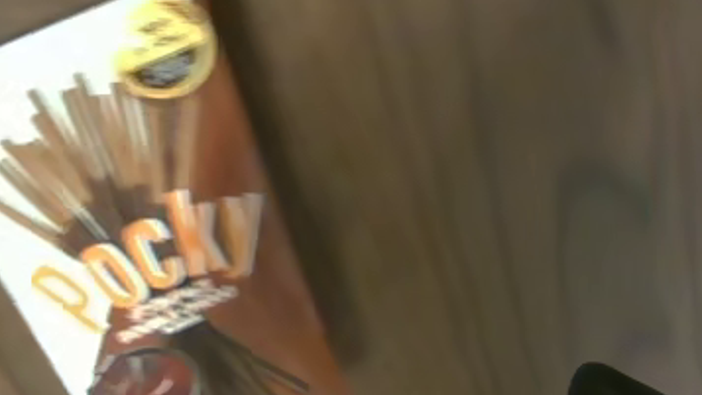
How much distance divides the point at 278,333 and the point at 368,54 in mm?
91

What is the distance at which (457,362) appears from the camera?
262 mm

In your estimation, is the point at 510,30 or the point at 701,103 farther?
the point at 701,103

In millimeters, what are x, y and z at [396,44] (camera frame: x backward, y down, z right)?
(-205, -48, 14)

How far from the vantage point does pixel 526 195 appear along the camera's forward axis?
9.78 inches

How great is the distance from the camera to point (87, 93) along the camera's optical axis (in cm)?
14.8

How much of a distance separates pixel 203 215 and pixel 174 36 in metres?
0.048

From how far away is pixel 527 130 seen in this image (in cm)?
23.8

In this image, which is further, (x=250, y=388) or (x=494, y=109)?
(x=494, y=109)

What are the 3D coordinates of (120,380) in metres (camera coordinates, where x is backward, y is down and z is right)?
(-0.177, 0.053, -0.066)

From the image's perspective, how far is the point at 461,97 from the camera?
8.73 inches

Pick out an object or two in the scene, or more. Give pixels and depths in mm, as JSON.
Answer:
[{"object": "Pocky box", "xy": [122, 225], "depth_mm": 162}]

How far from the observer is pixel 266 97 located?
19.2 cm

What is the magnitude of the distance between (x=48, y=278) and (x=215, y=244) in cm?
4.5

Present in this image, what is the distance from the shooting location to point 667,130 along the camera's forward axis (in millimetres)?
268

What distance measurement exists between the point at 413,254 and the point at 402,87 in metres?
0.061

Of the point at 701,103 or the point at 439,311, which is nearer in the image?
the point at 439,311

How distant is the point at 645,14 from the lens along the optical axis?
244 mm
